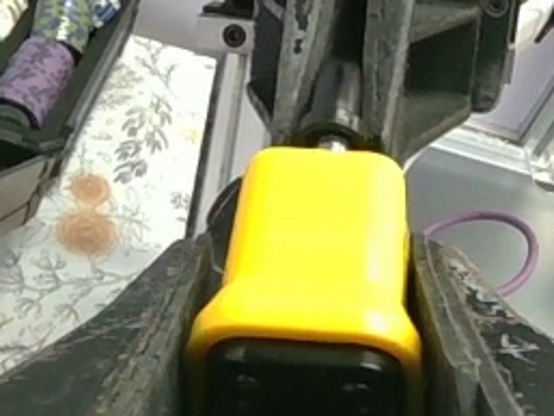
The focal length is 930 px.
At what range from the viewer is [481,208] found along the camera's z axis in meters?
0.768

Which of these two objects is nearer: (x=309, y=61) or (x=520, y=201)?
(x=309, y=61)

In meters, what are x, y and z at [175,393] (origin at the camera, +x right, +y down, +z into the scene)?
(-0.011, 0.021, 0.107)

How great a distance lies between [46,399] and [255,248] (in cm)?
4.1

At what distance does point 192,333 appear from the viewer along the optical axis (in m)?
0.113

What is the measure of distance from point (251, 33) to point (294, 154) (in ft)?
0.349

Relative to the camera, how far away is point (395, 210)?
0.127 m

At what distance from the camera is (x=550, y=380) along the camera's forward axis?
0.287ft

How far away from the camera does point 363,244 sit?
0.392 ft

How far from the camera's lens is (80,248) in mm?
612

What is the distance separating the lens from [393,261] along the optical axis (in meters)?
0.119

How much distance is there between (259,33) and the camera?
0.704 ft

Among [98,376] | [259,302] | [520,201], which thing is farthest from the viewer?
[520,201]

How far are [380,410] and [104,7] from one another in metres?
0.632

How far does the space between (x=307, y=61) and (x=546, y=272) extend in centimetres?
62.2

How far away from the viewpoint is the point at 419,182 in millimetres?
766

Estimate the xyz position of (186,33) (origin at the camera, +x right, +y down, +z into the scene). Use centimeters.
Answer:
(-7.8, -15.4, 81.2)

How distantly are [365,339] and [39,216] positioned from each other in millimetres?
540

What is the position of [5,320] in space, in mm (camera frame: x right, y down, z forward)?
(-158, 65, 560)

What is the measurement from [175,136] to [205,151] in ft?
0.084

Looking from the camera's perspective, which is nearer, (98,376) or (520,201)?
(98,376)

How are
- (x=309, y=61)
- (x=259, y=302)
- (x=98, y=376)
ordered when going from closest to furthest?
(x=98, y=376)
(x=259, y=302)
(x=309, y=61)
